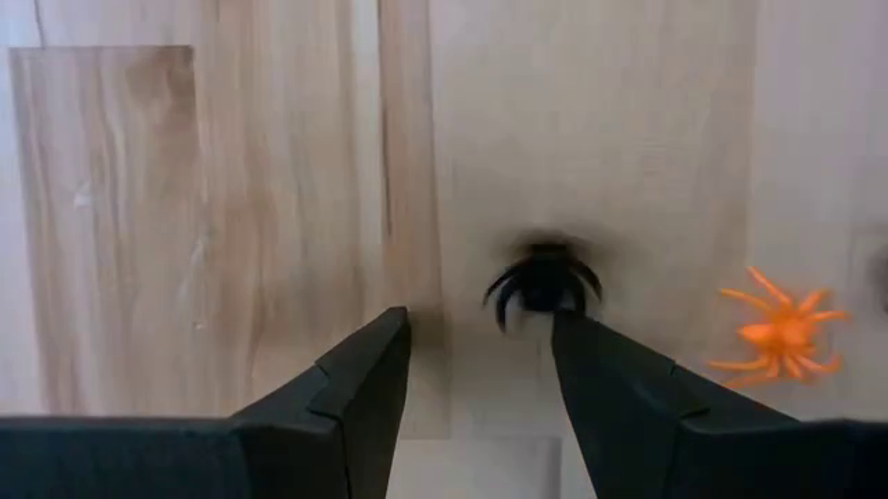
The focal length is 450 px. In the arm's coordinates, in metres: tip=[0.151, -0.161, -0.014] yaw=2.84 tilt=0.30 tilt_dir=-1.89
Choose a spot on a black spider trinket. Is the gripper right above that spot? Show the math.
Black spider trinket: pixel (543, 283)
Spot straight below the gripper: (488, 330)
Gap right in the image ~ 0.013 m
Gap up in the image ~ 0.011 m
Image right, in the arm's axes = (cos(yaw), sin(yaw)) = (cos(2.84), sin(2.84)) = (-0.955, 0.297)
Image up, in the arm's axes = (-sin(yaw), cos(yaw)) = (-0.297, -0.955)
Move = gap right * image right + gap up * image up = 0.013 * (-0.955, 0.297) + 0.011 * (-0.297, -0.955) = (-0.016, -0.007) m
New position = tip + move = (0.151, -0.161) + (-0.016, -0.007) = (0.135, -0.168) m
Distance to move = sqrt((-0.016)**2 + (-0.007)**2) = 0.017 m
Lined up (within 0.02 m)? 0.017 < 0.02, so yes
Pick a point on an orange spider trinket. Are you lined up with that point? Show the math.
Orange spider trinket: pixel (777, 330)
Spot straight below the gripper: (488, 330)
Gap right in the image ~ 0.072 m
Gap up in the image ~ -0.001 m
Image right, in the arm's axes = (cos(yaw), sin(yaw)) = (cos(2.84), sin(2.84)) = (-0.955, 0.297)
Image up, in the arm's axes = (-sin(yaw), cos(yaw)) = (-0.297, -0.955)
Move = gap right * image right + gap up * image up = 0.072 * (-0.955, 0.297) + (-0.001) * (-0.297, -0.955) = (-0.068, 0.022) m
New position = tip + move = (0.151, -0.161) + (-0.068, 0.022) = (0.083, -0.139) m
Distance to move = sqrt((-0.068)**2 + 0.022**2) = 0.071 m
Lined up (within 0.02 m)? 0.071 >= 0.02, so no
